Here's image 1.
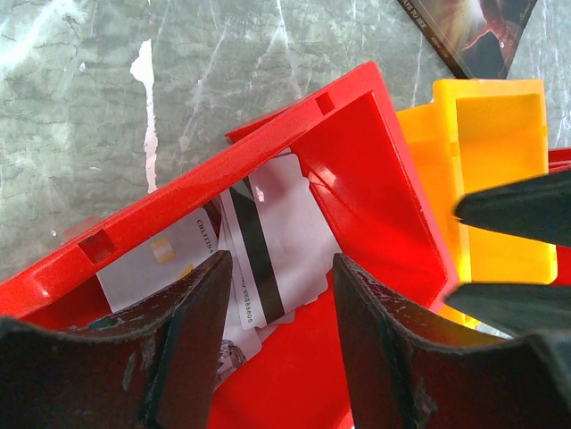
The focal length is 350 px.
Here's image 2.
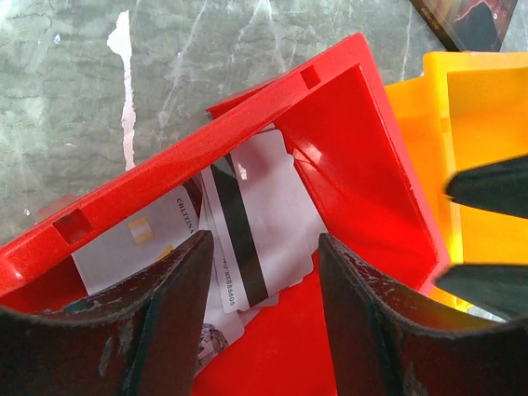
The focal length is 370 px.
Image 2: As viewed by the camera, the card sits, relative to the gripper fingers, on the left.
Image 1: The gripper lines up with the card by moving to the left.
